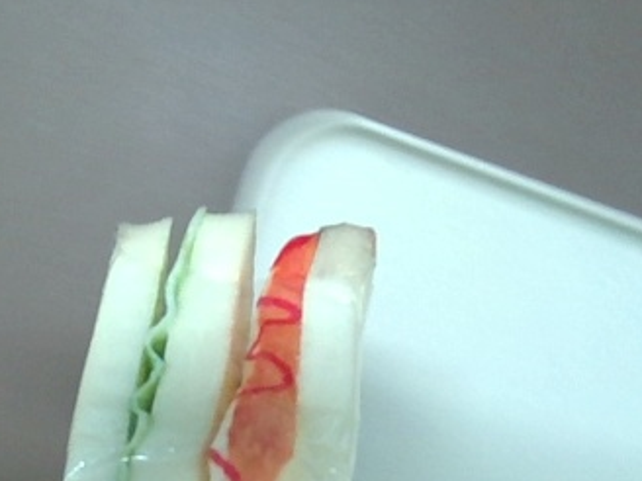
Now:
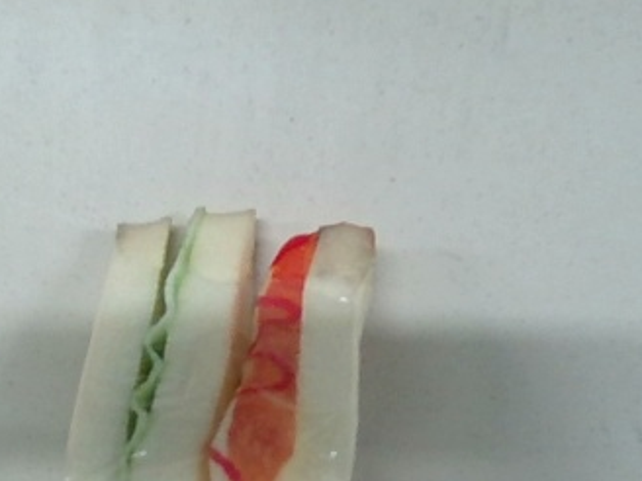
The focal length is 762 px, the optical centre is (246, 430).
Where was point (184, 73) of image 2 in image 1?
[635, 312]
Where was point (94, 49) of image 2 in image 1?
[598, 289]
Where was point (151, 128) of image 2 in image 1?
[609, 332]
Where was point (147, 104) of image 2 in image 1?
[612, 321]
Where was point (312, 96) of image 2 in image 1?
out of view
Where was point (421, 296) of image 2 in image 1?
out of view
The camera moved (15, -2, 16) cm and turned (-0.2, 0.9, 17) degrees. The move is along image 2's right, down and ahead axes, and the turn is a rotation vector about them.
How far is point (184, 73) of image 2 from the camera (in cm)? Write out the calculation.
Same point in image 1: (635, 312)
Lens distortion: small
Corrected for the turn = (635, 312) rotated by (0.2, -0.9, -17) degrees = (569, 204)
Shift in x = 569 - 184 = 385 px
Pixels from centre = 569 - 246 = 323 px
Depth = (focal length * move right - pixels from centre * move ahead) / shift = (762 * 15 - 323 * 16) / 385 = (11430 - 5168) / 385 = 6262 / 385 = 16.3 cm
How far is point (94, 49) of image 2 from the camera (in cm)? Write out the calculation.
Same point in image 1: (598, 289)
Lens distortion: small
Corrected for the turn = (598, 289) rotated by (0.2, -0.9, -17) degrees = (528, 193)
Shift in x = 528 - 94 = 434 px
Pixels from centre = 528 - 246 = 282 px
Depth = (focal length * move right - pixels from centre * move ahead) / shift = (762 * 15 - 282 * 16) / 434 = (11430 - 4512) / 434 = 6918 / 434 = 15.9 cm
